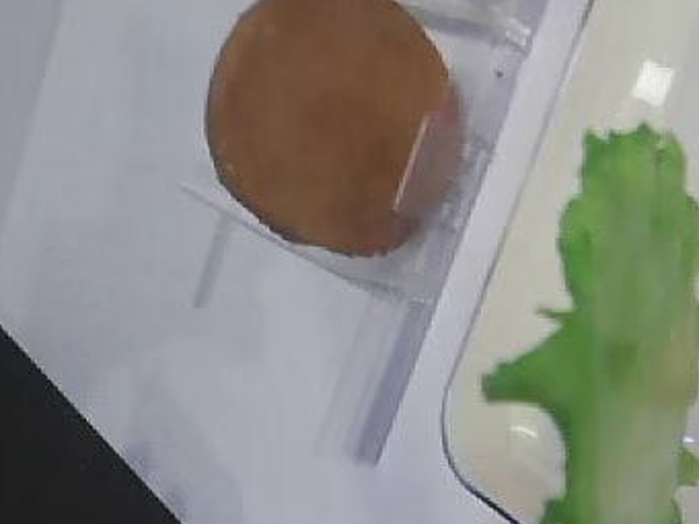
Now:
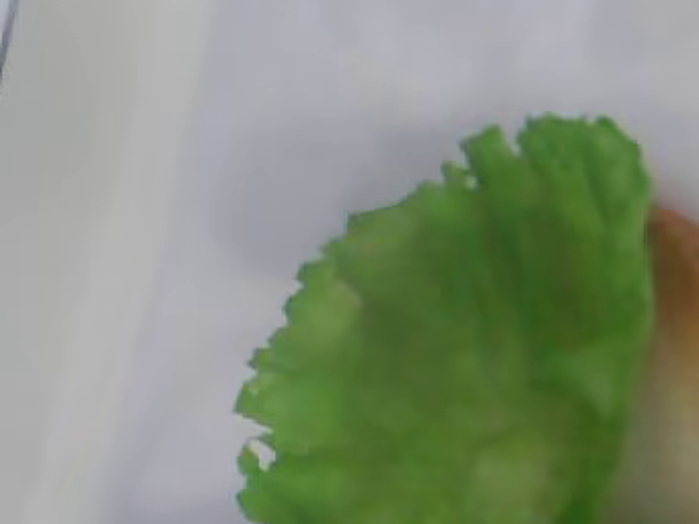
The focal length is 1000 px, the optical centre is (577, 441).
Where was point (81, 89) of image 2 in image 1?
[610, 90]
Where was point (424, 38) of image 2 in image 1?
out of view
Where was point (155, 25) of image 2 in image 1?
[657, 52]
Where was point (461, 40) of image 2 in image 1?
out of view
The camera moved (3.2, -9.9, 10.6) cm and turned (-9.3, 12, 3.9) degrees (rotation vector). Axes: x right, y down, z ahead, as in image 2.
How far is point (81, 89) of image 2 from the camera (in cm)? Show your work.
Same point in image 1: (610, 90)
Lens distortion: small
With the camera's turn undone = (610, 90) rotated by (9.3, -12, -3.9) degrees = (360, -108)
Parallax in x = 360 - 81 = 279 px
Pixels from centre = 360 - 577 = -217 px
Depth = (focal length * move right - pixels from centre * move ahead) / parallax = (1000 * 3.2 - (-217) * 10.6) / 279 = (3200 - (-2300.2)) / 279 = 5500.2 / 279 = 19.7 cm
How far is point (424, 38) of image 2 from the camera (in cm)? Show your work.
Same point in image 1: out of view, so can't triangulate
Estimated depth ≈ 17.3 cm
